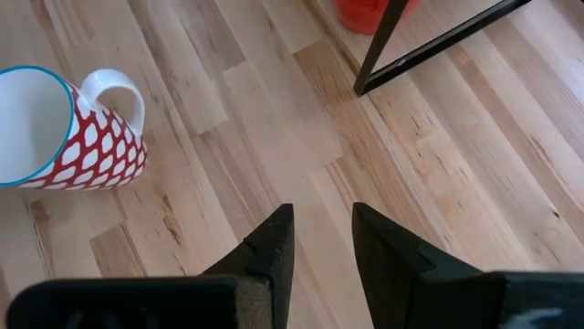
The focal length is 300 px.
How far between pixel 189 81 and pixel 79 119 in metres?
0.13

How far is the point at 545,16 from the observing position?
293 mm

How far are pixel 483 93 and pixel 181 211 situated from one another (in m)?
0.31

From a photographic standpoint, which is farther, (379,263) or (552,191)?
(552,191)

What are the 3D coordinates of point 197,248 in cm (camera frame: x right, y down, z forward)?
(-9.5, 7.8, 27.8)

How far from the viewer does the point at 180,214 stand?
0.28 m

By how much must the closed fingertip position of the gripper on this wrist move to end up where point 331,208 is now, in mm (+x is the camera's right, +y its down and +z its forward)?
(21, 22, 166)

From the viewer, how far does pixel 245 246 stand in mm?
72

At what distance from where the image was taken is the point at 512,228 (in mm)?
260

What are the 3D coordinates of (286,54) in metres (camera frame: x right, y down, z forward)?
(-0.012, -0.115, 0.307)

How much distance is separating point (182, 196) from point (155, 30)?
0.19 m

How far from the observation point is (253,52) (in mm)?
311

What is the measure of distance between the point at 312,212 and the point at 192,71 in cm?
19.3

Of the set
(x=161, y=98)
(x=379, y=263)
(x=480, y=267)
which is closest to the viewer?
(x=379, y=263)

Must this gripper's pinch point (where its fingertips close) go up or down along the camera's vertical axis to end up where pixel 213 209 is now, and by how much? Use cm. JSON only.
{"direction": "down", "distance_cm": 2.4}

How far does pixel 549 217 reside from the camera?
25.9cm

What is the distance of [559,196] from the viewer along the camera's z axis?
0.26 m

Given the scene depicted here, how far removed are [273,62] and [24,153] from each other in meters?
0.23

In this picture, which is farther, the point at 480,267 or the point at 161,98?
the point at 161,98

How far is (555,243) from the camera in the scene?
255 millimetres

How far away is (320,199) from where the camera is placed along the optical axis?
277mm

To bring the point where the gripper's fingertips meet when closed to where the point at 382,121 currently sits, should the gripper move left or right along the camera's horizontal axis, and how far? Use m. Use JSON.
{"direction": "right", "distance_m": 0.072}

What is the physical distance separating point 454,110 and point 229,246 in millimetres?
250

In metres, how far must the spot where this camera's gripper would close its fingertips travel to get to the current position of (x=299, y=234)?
0.17

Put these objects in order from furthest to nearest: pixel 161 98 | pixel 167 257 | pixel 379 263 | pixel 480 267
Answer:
pixel 161 98
pixel 167 257
pixel 480 267
pixel 379 263

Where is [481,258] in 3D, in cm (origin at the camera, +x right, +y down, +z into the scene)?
(16.1, 8.1, 25.8)
